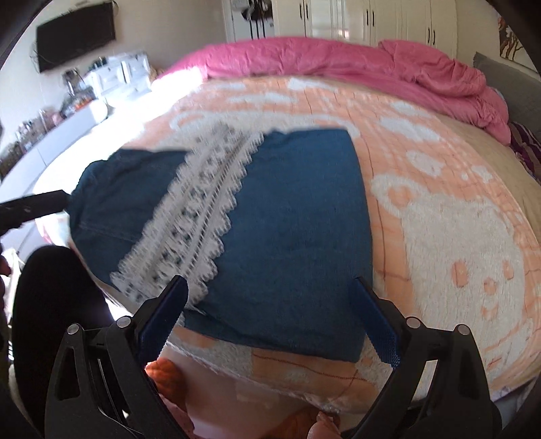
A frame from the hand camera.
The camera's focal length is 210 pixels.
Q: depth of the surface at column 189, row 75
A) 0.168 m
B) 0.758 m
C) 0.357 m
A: B)
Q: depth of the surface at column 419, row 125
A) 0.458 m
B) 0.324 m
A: B)
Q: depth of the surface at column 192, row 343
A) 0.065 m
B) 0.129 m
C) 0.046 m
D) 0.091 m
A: B)
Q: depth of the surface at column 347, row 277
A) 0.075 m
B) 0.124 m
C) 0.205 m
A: B)
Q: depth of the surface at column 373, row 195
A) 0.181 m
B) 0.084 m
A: A)
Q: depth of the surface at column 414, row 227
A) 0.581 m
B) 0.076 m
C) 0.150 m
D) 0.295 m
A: C)
